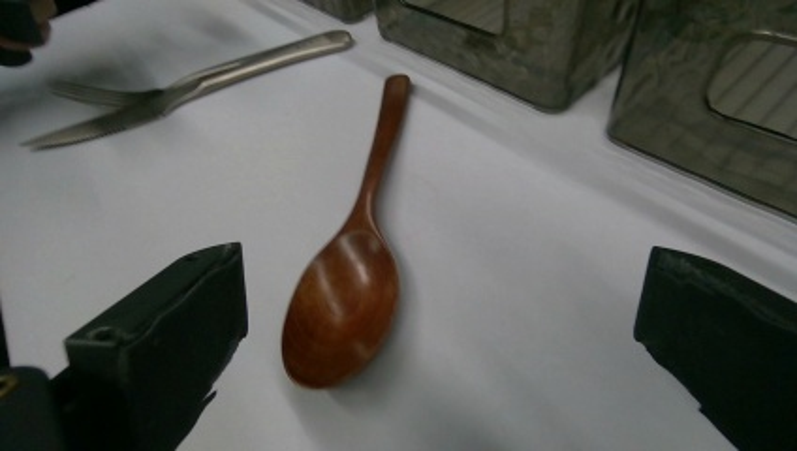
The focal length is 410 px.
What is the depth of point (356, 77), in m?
0.26
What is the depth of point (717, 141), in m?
0.15
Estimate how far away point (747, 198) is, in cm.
15.7
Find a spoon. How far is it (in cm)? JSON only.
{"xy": [344, 301], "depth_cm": 15.2}
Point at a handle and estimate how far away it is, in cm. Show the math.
Pixel: (328, 42)
Endpoints: (193, 86), (349, 35)
Size in pixels = √((349 − 193)² + (86 − 35)²) = 164 px
Physical size ≈ 11.2 cm
Depth = focal length × physical size ÷ size in pixels = 410 × 11.2 ÷ 164 = 28.0 cm
